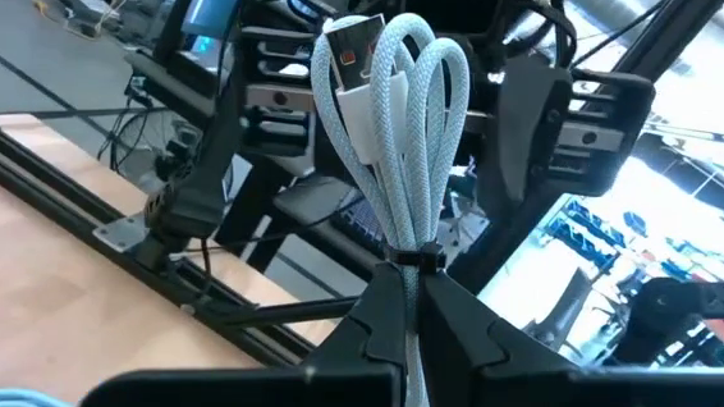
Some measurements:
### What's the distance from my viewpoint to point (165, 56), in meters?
0.915

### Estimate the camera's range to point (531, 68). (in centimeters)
16.7

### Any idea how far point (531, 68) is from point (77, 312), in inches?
21.4

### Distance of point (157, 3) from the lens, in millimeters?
3899

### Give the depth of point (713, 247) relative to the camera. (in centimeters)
377.9

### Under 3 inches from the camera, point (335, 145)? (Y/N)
N

